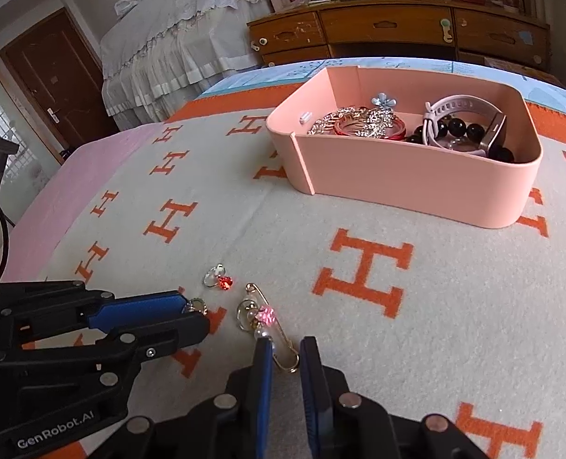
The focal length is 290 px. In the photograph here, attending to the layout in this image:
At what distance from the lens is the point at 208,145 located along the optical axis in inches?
12.28

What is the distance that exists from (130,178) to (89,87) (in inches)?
130.61

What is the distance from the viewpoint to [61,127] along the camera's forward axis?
227.1cm

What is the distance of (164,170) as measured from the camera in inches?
12.33

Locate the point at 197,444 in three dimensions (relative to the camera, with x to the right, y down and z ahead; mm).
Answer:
(-22, 53, 53)

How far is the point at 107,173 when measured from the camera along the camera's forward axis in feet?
2.67

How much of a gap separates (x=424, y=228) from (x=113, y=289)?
23.5 cm

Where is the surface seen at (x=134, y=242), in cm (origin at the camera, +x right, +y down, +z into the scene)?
(-13.7, 0.8, 23.6)

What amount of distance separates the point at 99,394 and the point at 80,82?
11.918ft

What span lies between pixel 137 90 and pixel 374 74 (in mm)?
1866

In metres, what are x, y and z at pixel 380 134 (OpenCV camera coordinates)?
(0.067, -0.068, 0.184)

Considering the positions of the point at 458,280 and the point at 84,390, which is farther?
the point at 458,280

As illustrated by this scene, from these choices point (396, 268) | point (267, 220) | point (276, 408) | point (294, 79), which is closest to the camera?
point (276, 408)

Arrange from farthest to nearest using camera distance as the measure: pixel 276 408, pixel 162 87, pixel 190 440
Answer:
pixel 162 87 > pixel 276 408 > pixel 190 440

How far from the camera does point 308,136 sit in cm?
15.8

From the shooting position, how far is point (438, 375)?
96 mm

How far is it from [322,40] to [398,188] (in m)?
1.10

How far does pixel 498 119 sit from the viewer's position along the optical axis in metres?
0.13

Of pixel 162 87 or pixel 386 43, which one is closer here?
pixel 386 43

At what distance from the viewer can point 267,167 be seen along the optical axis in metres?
0.24

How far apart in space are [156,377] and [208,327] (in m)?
0.05

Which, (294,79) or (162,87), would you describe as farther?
(162,87)

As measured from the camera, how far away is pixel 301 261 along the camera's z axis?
16.0 centimetres
